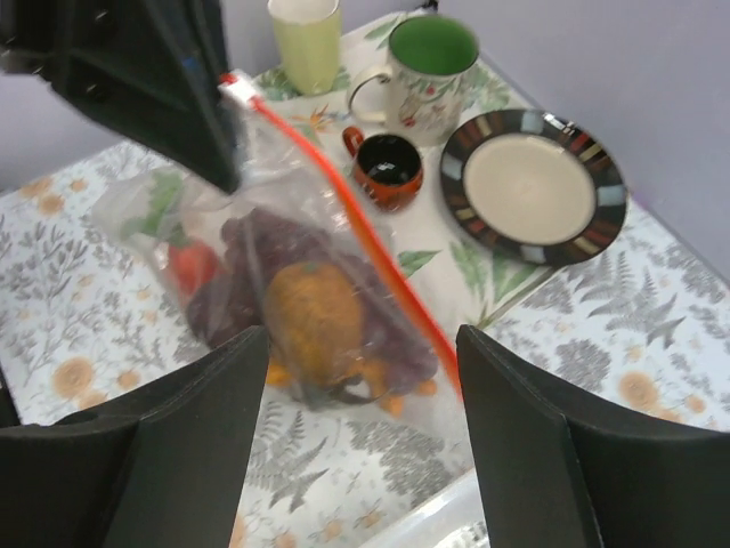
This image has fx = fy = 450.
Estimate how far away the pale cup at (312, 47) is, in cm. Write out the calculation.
True size: about 7.4 cm
Endpoints: (278, 47), (339, 47)
Size in pixels = 339 - 278 = 61 px
Distance = focal length * true size / size in pixels = 450 * 7.4 / 61 = 54.6 cm
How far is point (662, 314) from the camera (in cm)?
49.3
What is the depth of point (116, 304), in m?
0.48
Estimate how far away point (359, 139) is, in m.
0.51
